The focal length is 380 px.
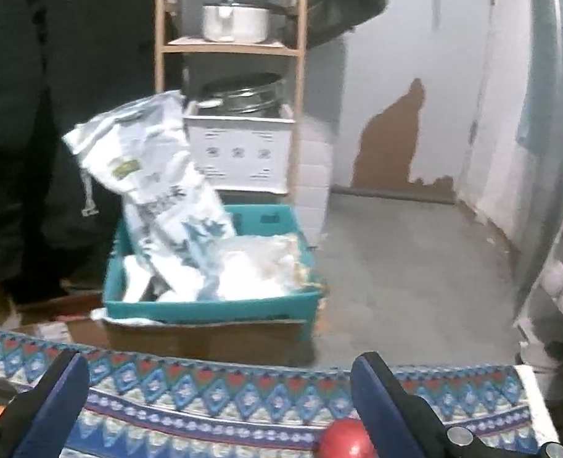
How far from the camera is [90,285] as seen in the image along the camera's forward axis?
86.7 cm

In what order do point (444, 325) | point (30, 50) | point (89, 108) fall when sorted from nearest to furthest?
point (30, 50) → point (89, 108) → point (444, 325)

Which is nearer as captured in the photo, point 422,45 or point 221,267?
point 221,267

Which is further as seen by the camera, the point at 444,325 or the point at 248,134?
the point at 444,325

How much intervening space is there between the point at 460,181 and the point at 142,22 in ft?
5.350

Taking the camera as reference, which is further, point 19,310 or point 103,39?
point 19,310

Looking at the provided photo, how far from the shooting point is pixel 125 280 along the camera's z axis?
635 millimetres

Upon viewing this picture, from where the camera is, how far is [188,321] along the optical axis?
22.33 inches

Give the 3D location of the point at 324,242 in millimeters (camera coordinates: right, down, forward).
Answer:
(159, 49, 1396)

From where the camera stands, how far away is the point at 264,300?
577 mm

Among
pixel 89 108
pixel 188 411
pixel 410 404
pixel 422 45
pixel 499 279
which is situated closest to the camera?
pixel 410 404

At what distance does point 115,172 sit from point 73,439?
0.388 m

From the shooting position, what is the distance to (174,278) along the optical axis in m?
0.609

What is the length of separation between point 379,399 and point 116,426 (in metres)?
0.352

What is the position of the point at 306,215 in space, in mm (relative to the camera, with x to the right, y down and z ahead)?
(85, -47, 1277)

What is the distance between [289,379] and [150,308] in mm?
249

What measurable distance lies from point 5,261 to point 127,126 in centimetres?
34.5

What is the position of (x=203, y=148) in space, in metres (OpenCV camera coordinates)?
(-0.156, -0.167, 0.758)

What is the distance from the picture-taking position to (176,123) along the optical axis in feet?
2.112

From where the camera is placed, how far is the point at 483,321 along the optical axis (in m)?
1.114

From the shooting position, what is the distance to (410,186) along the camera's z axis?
177.8 cm

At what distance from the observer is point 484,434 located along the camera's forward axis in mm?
380

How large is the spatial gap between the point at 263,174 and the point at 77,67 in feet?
1.414
